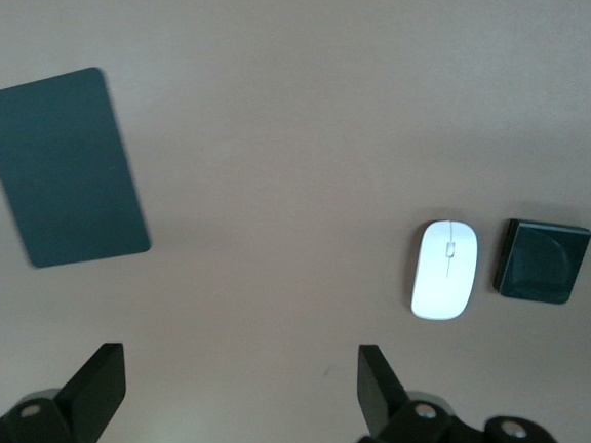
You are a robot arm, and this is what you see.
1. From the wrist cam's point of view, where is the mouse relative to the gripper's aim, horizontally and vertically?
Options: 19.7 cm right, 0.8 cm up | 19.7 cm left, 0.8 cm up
19.7 cm right, 0.8 cm up
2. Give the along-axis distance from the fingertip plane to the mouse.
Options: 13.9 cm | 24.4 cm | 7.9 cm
24.4 cm
